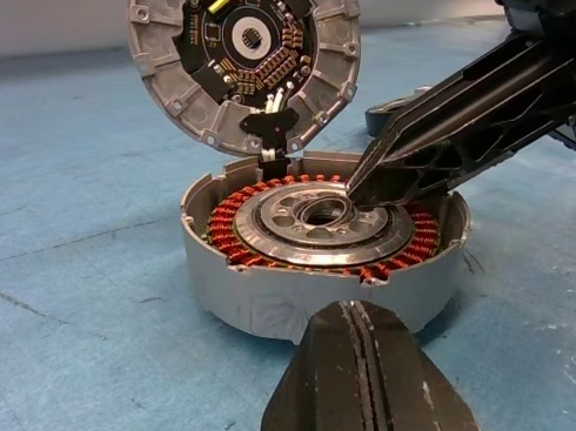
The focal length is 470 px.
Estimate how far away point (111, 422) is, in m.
0.119
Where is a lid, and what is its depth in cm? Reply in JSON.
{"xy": [250, 71], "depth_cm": 18.0}
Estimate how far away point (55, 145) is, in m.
0.289
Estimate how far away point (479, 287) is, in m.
0.173
